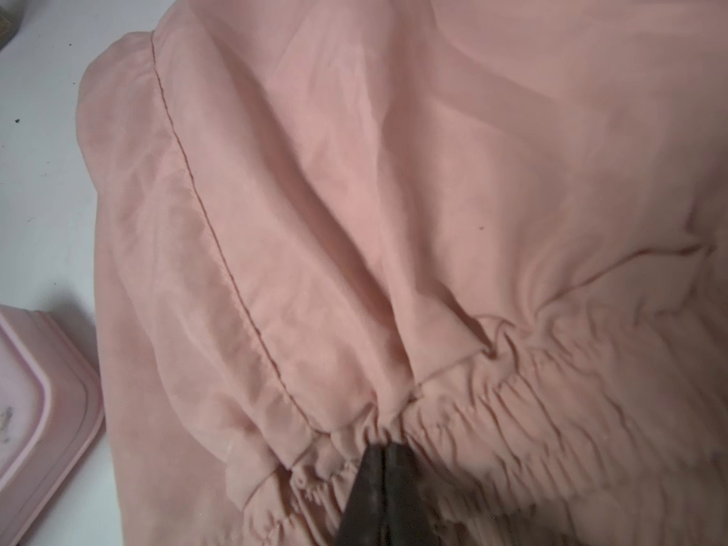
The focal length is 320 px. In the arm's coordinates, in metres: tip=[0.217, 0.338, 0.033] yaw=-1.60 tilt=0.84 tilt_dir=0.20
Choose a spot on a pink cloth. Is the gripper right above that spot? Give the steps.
Pink cloth: pixel (468, 229)
Spot straight below the gripper: (379, 459)
Gap right in the image ≈ 0.031 m
Gap up in the image ≈ 0.062 m
Image right, in the arm's axes = (cos(yaw), sin(yaw)) = (cos(-1.60), sin(-1.60)) = (-0.029, -1.000)
Image up, in the arm's axes = (-sin(yaw), cos(yaw)) = (1.000, -0.029)
Move = gap right × image right + gap up × image up = 0.031 × (-0.029, -1.000) + 0.062 × (1.000, -0.029) = (0.061, -0.033) m
Target = tip + move = (0.217, 0.338) + (0.061, -0.033) = (0.278, 0.305) m
Length of the move = √(0.061² + (-0.033)²) = 0.069 m
Lined up (within 0.02 m)? 0.069 ≥ 0.02, so no
